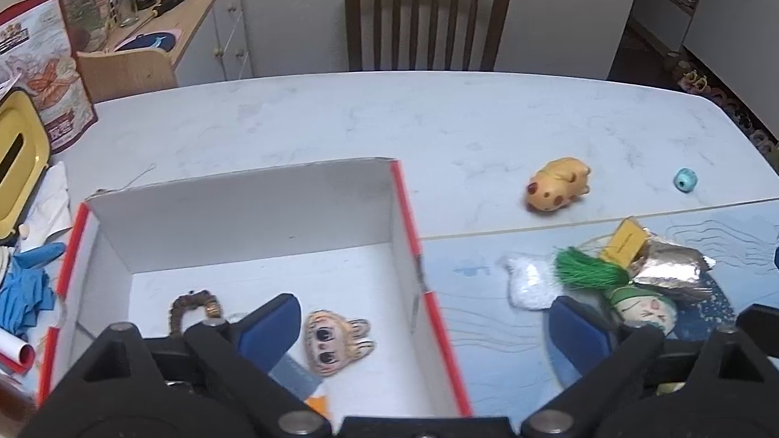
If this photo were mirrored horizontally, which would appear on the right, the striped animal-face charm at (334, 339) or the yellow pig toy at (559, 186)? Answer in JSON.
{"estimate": "the striped animal-face charm"}
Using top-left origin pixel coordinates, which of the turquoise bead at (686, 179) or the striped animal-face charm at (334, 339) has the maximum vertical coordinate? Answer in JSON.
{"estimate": "the striped animal-face charm"}
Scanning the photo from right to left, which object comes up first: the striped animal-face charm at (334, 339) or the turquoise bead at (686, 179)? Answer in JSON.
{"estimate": "the turquoise bead"}
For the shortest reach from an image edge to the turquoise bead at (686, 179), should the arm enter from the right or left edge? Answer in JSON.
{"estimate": "right"}
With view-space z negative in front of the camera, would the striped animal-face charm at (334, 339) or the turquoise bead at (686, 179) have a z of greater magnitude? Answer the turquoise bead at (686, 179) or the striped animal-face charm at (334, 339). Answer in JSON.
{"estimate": "the turquoise bead"}
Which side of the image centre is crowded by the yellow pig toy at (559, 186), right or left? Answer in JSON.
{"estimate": "right"}
